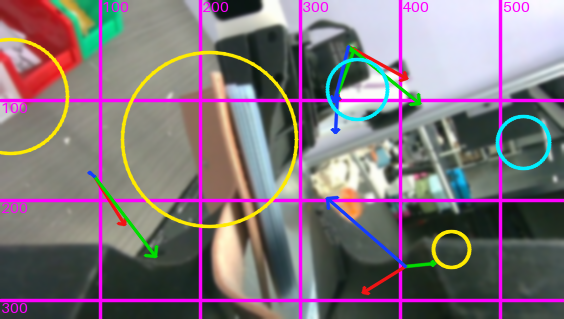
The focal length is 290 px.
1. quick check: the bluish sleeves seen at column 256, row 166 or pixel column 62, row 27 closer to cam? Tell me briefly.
Looks like the bluish sleeves seen at column 256, row 166.
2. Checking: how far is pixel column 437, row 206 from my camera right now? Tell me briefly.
Close to 4715 millimeters.
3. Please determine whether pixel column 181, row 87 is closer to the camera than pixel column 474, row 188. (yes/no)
yes
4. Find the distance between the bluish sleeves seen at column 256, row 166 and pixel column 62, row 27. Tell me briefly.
Somewhere around 460 millimeters.
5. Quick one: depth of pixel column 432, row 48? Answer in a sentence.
The camera is 719 millimeters from pixel column 432, row 48.
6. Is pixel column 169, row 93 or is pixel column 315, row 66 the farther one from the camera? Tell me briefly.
Pixel column 169, row 93, I'd say.
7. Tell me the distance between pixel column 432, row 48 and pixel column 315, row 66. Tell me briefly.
Roughly 576 millimeters.
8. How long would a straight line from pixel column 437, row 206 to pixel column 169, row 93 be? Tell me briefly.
Estimated: 5054 millimeters.
